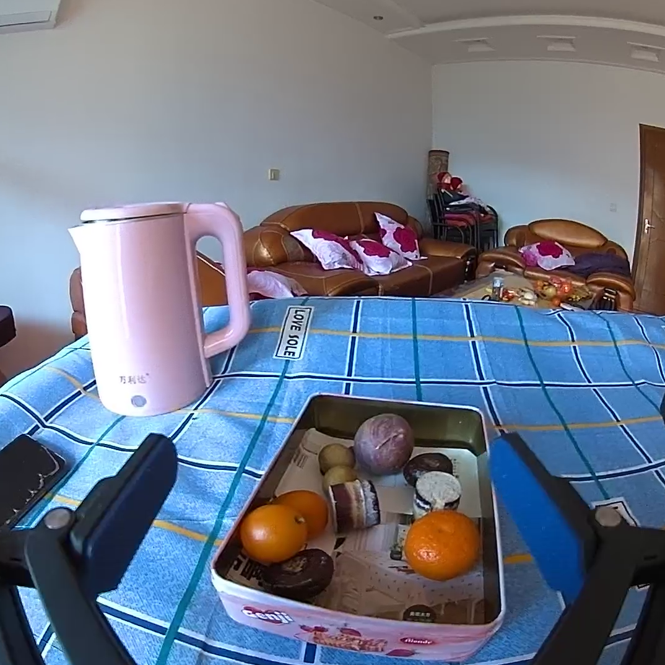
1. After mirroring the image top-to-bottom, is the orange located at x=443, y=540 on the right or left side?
Right.
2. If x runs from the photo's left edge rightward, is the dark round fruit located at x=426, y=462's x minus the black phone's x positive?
Yes.
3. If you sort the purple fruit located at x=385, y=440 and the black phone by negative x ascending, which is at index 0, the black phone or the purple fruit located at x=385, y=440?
The purple fruit.
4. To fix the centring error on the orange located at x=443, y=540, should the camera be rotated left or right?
Right.
